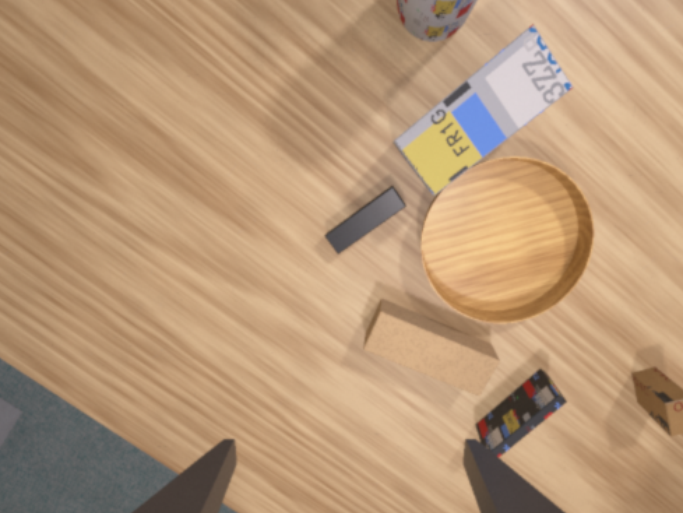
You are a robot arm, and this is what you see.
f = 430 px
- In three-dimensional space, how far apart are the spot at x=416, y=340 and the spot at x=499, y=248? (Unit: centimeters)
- 10.2 cm
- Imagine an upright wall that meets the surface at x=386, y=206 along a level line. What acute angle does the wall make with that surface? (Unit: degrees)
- 90 degrees
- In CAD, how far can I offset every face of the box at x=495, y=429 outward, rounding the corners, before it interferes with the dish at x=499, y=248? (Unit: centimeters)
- 6.2 cm
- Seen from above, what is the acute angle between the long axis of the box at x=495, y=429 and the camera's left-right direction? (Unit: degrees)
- 50 degrees
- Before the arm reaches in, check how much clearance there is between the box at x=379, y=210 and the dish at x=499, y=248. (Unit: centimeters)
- 1.7 cm
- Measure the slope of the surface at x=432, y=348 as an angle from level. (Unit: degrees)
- 0 degrees
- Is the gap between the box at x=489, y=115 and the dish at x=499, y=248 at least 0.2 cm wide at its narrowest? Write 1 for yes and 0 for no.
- 1
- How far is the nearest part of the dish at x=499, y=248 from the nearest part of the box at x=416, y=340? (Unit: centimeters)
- 2.1 cm
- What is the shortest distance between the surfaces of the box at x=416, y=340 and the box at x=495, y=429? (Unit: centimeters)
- 3.8 cm
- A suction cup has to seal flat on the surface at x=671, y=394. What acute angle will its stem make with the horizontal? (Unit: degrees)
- 2 degrees
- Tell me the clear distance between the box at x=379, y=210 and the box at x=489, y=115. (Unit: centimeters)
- 2.0 cm
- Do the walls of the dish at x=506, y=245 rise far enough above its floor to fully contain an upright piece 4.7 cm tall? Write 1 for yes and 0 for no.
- 0
